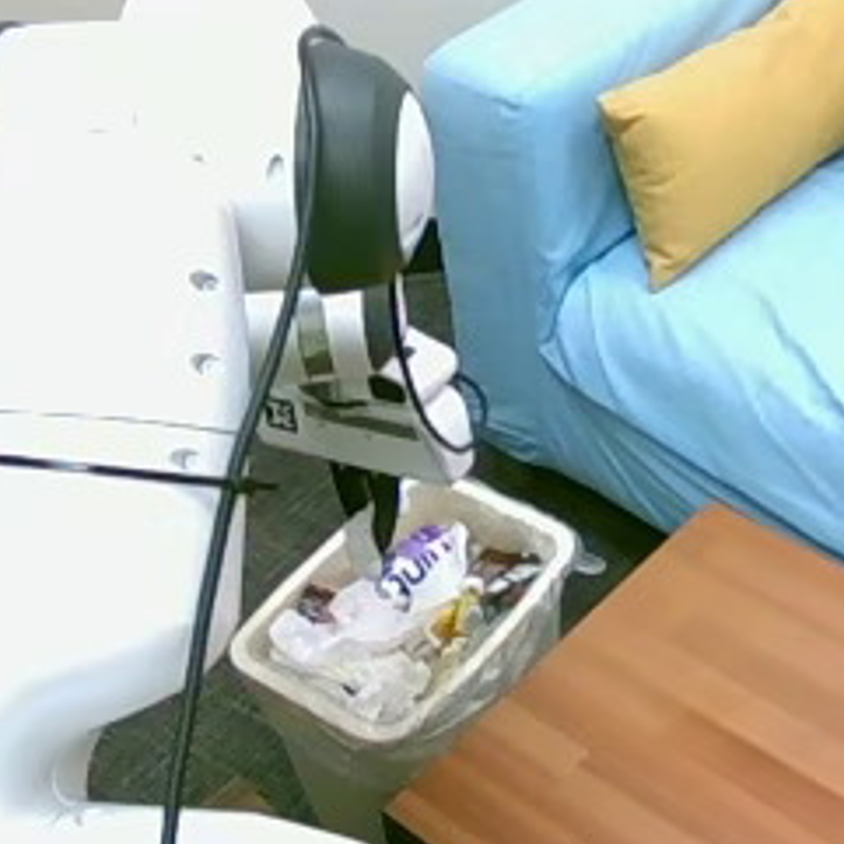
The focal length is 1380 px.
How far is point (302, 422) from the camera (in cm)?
115.5
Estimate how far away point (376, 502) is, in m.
1.18
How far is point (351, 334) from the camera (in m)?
0.95
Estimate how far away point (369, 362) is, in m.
0.97
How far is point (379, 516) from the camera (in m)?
1.19
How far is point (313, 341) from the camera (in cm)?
95.3
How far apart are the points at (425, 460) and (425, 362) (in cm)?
8.1
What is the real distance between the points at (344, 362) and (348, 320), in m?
0.03
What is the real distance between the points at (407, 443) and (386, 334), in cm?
16.1
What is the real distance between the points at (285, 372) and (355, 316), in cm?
6.5
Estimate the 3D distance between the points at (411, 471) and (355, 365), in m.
0.17
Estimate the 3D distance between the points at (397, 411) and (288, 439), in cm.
13.9
